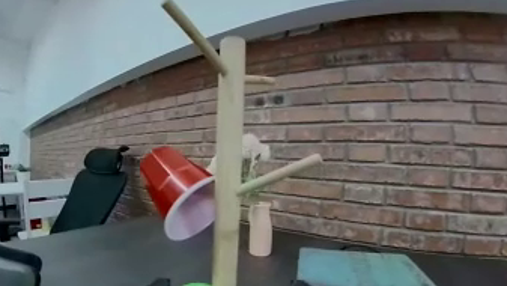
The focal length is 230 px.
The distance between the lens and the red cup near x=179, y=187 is 18.0 centimetres.
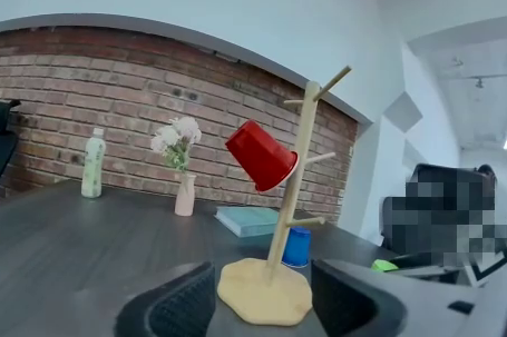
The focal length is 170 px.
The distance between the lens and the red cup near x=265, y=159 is 19.3 centimetres.
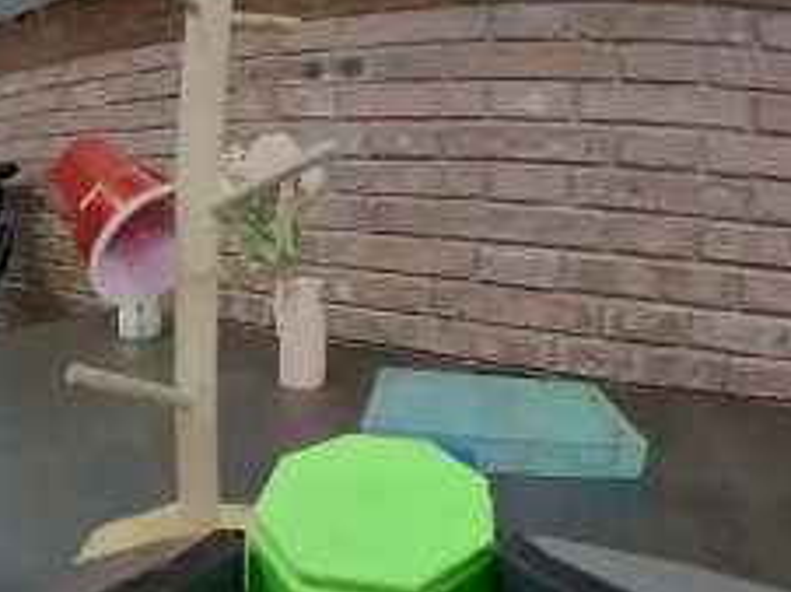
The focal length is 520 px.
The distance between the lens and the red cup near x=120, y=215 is 23.1 centimetres.
